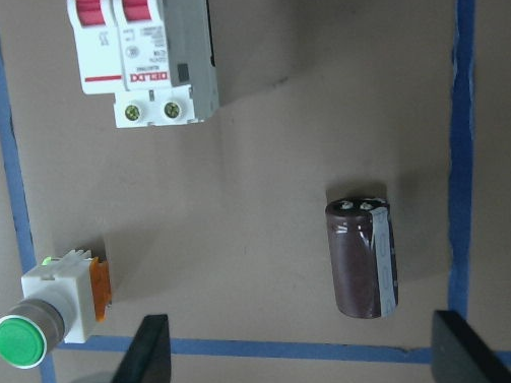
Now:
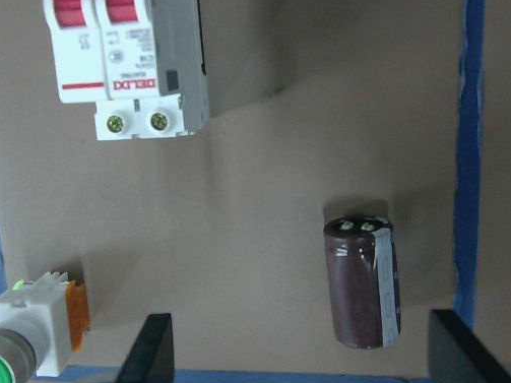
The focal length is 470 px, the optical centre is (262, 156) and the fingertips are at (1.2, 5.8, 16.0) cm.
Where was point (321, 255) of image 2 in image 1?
[324, 233]
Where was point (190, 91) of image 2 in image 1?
[200, 82]
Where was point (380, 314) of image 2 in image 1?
[378, 286]
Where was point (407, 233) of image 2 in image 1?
[404, 211]
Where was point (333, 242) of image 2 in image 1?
[334, 220]
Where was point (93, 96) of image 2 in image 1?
[113, 87]
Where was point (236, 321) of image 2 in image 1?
[246, 295]
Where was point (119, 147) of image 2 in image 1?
[136, 134]
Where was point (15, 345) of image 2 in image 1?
[46, 313]
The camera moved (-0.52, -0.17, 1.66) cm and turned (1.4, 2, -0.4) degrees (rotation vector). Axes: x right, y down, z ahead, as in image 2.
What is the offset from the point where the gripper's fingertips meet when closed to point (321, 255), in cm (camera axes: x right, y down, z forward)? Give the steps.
Same point in image 1: (324, 233)
Lens distortion: small
Without the rotation = (324, 233) rotated by (-1.4, -2, 0.4) degrees = (307, 245)
Disparity in x = 307 - 321 = -14 px
Pixels from centre = 307 - 262 = 45 px
Depth = (focal length * move right - pixels from centre * move ahead) / disparity = (470 * (-0.52) - 45 * 1.66) / (-14) = (-244.4 - 74.7) / (-14) = -319.1 / (-14) = 22.8 cm
Right of the camera = (x - centre x) * depth / focal length = (321 - 262) * 22.8 / 470 = 2.9 cm
Down from the camera = (y - centre y) * depth / focal length = (255 - 156) * 22.8 / 470 = 4.8 cm
From the fingertips = (right, down, depth) - fingertips = (2.9, 4.8, 22.8) - (1.2, 5.8, 16.0) = (1.7, -1.0, 6.8) cm
Between the fingers? no
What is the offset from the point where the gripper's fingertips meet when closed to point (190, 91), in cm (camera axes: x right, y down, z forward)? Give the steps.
Same point in image 1: (200, 82)
Lens distortion: small
Without the rotation = (200, 82) rotated by (-1.4, -2, 0.4) degrees = (184, 93)
Disparity in x = 184 - 190 = -6 px, too small to triangulate
Estimated depth: about 18.7 cm
Right of the camera = (x - centre x) * depth / focal length = (190 - 262) * 18.7 / 470 = -2.9 cm
Down from the camera = (y - centre y) * depth / focal length = (91 - 156) * 18.7 / 470 = -2.6 cm
From the fingertips = (right, down, depth) - fingertips = (-2.9, -2.6, 18.7) - (1.2, 5.8, 16.0) = (-4.1, -8.4, 2.7) cm
Between the fingers? no
